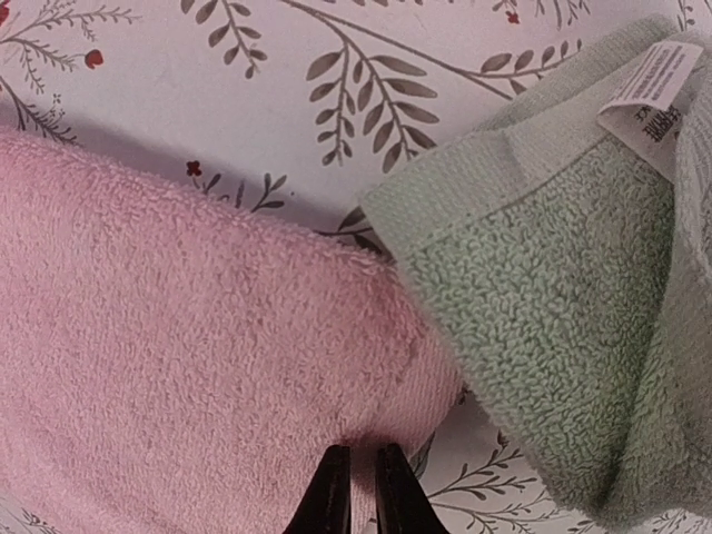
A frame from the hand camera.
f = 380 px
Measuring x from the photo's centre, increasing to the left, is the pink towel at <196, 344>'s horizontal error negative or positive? Positive
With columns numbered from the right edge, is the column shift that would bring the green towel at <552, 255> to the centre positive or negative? Positive
